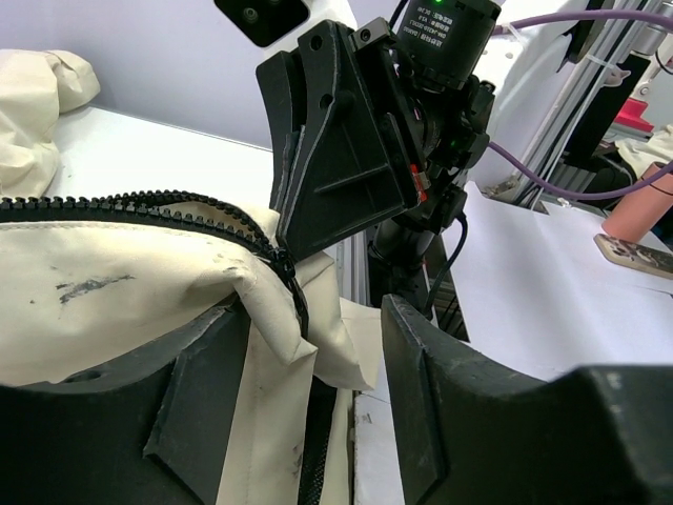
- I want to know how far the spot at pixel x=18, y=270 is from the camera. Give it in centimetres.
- 11.0 cm
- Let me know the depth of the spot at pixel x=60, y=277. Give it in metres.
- 0.115 m
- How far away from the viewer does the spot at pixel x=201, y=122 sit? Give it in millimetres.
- 685 mm
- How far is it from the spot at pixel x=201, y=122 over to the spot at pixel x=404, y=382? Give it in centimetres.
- 67.4 cm
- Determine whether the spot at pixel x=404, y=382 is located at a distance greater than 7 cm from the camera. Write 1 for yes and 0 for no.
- 1
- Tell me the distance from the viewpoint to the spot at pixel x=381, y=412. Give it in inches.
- 13.1 in
